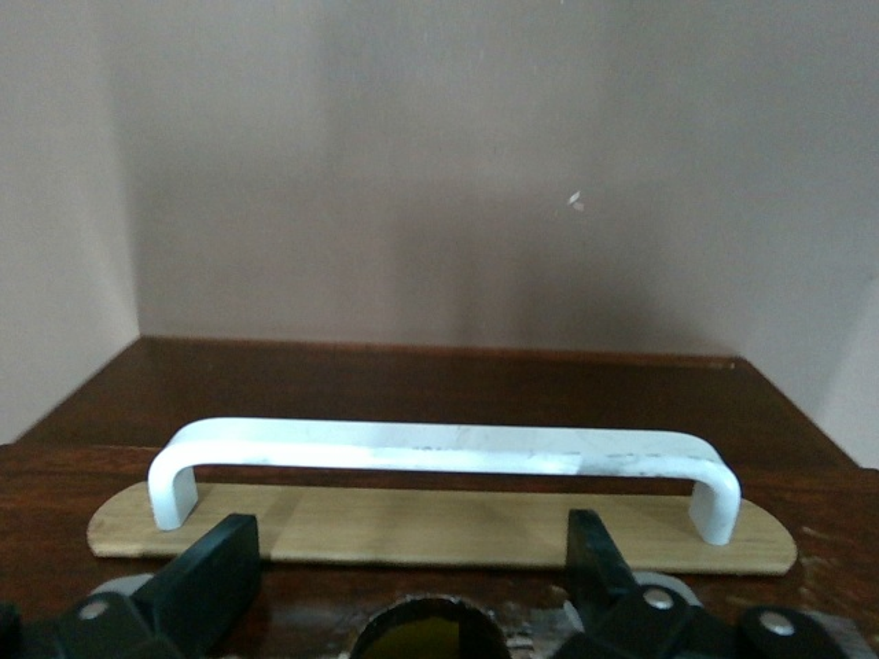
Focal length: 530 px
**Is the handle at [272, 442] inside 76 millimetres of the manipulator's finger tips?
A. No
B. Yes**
B.

